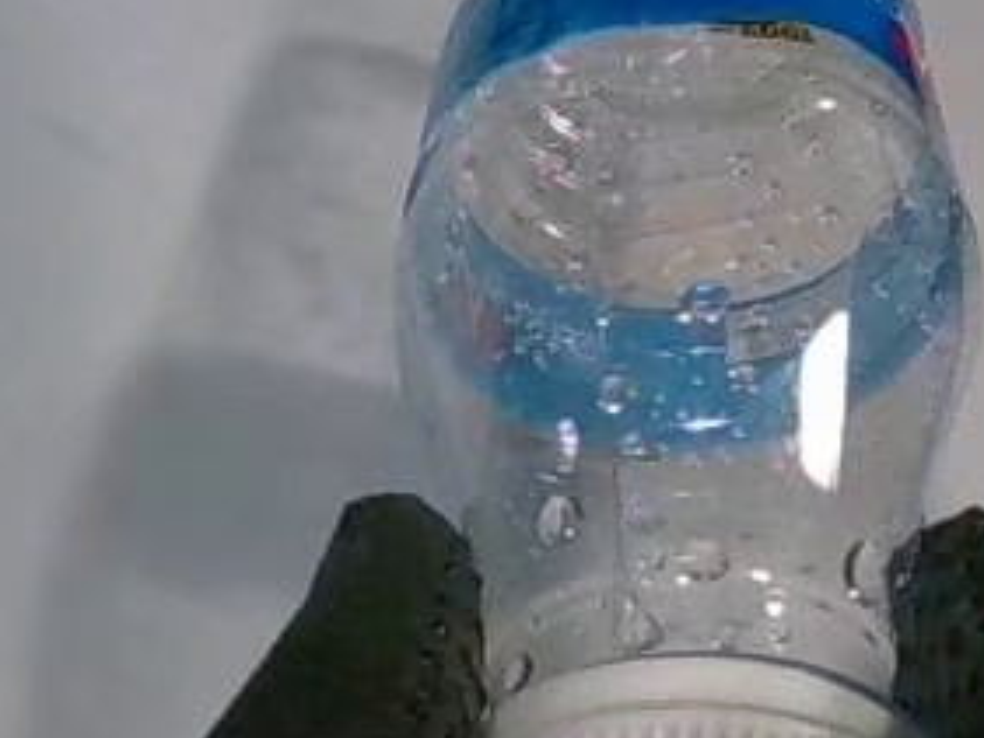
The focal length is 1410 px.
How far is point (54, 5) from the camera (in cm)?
19.5
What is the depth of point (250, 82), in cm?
20.2
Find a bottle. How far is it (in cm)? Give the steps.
Pixel: (691, 239)
Edges: (411, 393), (950, 393)
Size in the image = 950 - 411 = 539 px
Physical size ~ 4.4 cm
Distance from the camera = focal length * physical size / size in the image = 1410 * 4.4 / 539 = 11.5 cm
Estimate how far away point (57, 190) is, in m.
0.178
